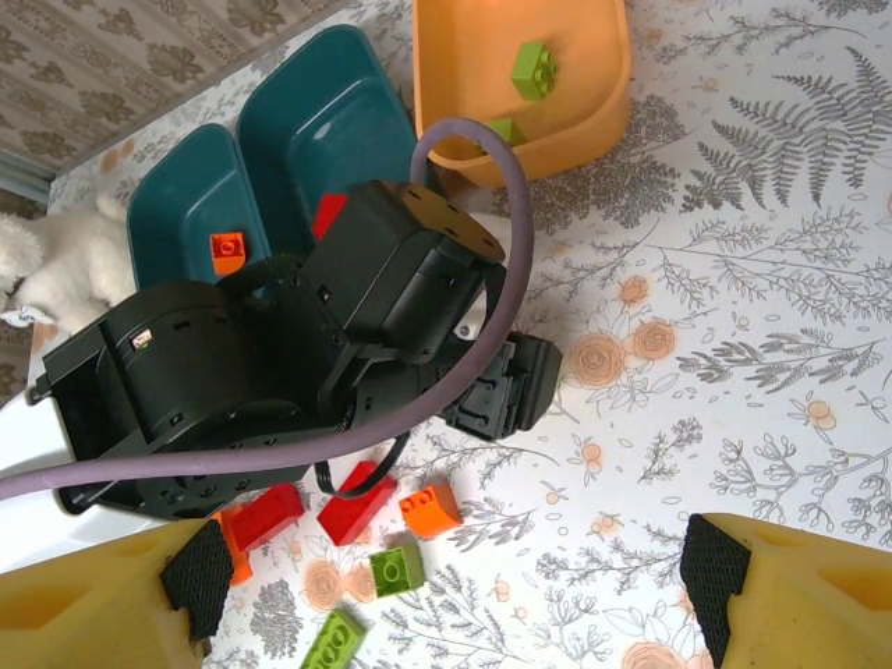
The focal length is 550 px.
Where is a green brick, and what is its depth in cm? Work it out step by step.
Pixel: (397, 570)
Edges: (374, 575), (422, 565)
Size in the image = sqrt((422 - 374)^2 + (575 - 565)^2) = 49 px
Real size ≈ 3.8 cm
Depth = focal length * real size / size in the image = 550 * 3.8 / 49 = 42.7 cm
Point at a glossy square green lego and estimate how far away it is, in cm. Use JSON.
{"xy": [534, 70], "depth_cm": 42.3}
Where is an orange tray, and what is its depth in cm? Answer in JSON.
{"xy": [468, 41], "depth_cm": 49.3}
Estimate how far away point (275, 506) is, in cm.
46.6
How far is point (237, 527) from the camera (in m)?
0.477
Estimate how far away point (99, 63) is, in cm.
68.3
